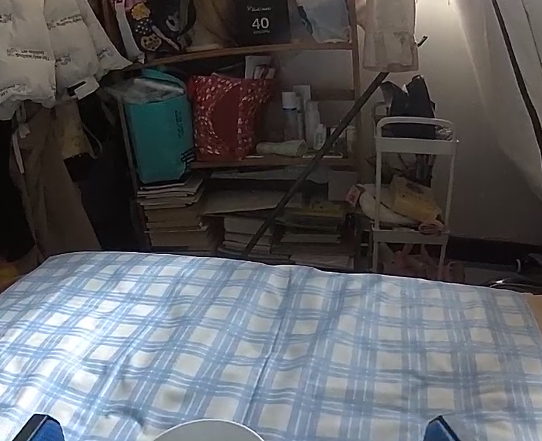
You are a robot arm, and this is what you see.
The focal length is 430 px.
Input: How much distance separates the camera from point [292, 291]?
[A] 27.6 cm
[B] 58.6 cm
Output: [B] 58.6 cm
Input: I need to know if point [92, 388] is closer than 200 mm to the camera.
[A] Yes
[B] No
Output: [B] No
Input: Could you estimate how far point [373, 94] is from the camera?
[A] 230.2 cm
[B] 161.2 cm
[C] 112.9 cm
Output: [C] 112.9 cm
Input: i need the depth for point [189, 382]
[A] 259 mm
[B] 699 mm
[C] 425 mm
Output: [C] 425 mm
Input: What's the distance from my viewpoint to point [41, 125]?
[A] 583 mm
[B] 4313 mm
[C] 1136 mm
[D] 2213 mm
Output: [C] 1136 mm
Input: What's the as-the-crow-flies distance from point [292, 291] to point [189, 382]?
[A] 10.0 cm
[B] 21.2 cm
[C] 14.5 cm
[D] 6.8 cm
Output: [B] 21.2 cm
